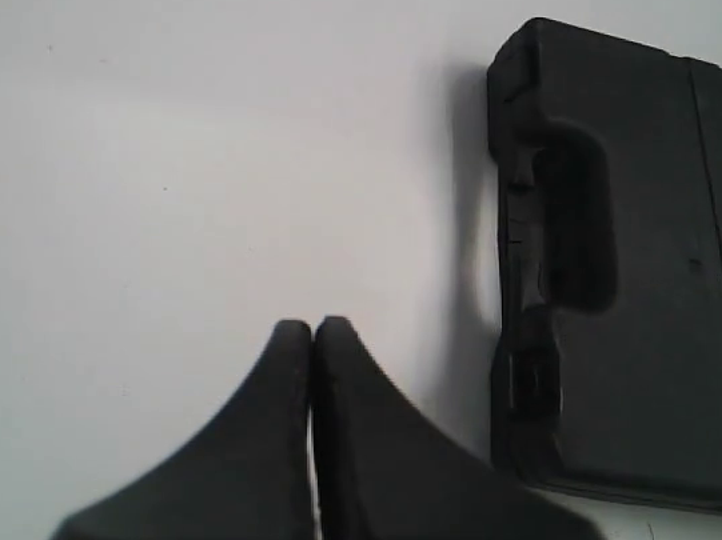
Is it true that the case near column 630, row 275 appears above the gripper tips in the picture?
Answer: Yes.
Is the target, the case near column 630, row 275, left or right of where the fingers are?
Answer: Looks like right.
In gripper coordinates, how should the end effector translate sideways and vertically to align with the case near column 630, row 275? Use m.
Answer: The gripper should go 0.167 m right and 0.079 m down.
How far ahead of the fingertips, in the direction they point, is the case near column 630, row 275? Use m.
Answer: Estimated 0.214 m.
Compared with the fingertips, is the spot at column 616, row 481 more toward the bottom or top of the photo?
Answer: The spot at column 616, row 481 is closer to the bottom edge than the fingertips.
